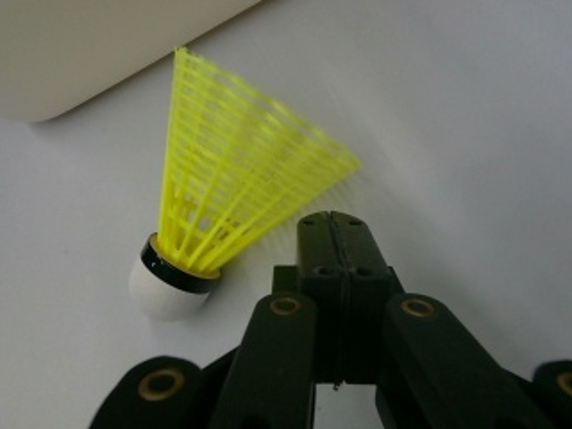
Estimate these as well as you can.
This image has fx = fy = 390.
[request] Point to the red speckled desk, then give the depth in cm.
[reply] I don't see any red speckled desk in this image.
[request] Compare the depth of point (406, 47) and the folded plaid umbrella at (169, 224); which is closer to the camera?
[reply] There isn't a folded plaid umbrella in this view.
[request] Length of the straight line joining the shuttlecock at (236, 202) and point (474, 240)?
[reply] About 7.9 centimetres.
